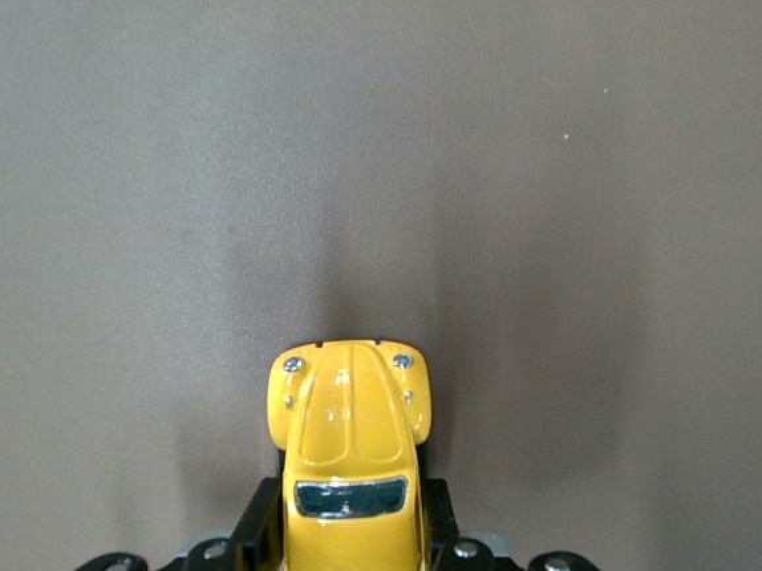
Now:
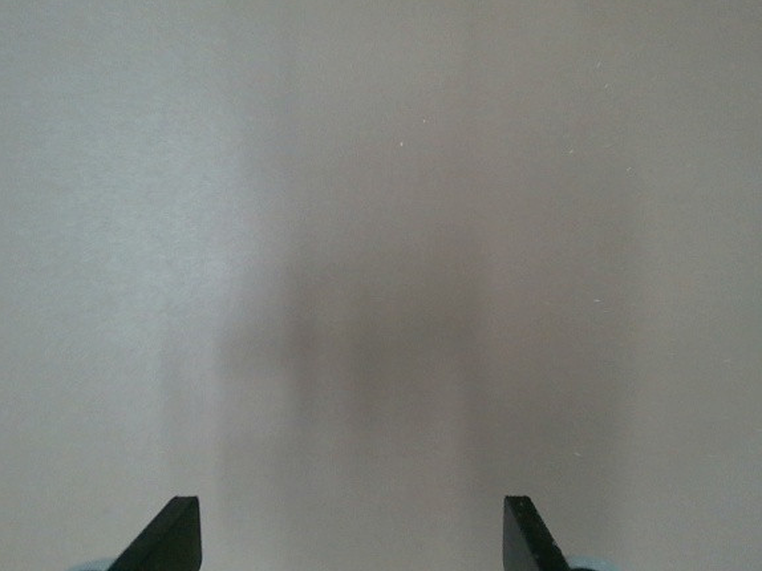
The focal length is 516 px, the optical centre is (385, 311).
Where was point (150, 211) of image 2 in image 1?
[149, 287]
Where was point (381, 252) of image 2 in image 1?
[542, 326]
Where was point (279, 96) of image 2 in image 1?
[351, 67]
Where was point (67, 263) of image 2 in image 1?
[25, 381]
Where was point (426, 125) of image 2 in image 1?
[615, 92]
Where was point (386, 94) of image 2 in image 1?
[541, 44]
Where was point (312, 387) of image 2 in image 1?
hidden
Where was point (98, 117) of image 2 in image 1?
[56, 137]
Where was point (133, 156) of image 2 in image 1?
[115, 196]
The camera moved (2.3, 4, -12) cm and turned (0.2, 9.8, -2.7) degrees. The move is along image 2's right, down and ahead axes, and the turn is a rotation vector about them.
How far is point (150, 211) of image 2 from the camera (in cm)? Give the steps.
Same point in image 1: (149, 287)
Lens distortion: small
With the camera's turn undone = (149, 287) rotated by (-0.2, -9.8, 2.7) degrees = (34, 272)
Shift in x = 34 − 150 = -116 px
Pixels from centre = 34 − 385 = -351 px
Depth = (focal length × move right − pixels from centre × move ahead) ÷ shift = (516 × 2.3 − (-351) × (-12)) ÷ (-116) = (1186.8 − 4212) ÷ (-116) = -3025.2 ÷ (-116) = 26.1 cm
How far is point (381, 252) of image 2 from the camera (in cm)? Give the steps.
Same point in image 1: (542, 326)
Lens distortion: small
With the camera's turn undone = (542, 326) rotated by (-0.2, -9.8, 2.7) degrees = (449, 332)
Shift in y = 332 − 252 = 80 px
Pixels from centre = 332 − 311 = 21 px
Depth = (focal length × move down − pixels from centre × move ahead) ÷ shift = (516 × 4 − 21 × (-12)) ÷ 80 = (2064 − (-252)) ÷ 80 = 2316 ÷ 80 = 28.9 cm
